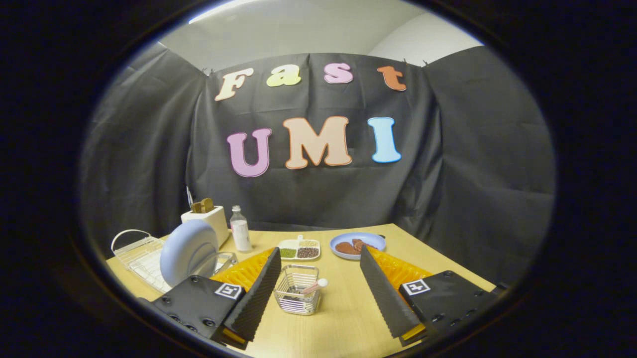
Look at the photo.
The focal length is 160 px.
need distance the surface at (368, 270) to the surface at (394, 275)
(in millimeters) About 33 mm.
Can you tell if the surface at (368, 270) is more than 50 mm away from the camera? Yep.
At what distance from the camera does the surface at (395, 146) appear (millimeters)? About 811 mm.
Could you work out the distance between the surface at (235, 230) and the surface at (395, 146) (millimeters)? About 880 mm.
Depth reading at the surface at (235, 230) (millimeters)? About 483 mm.
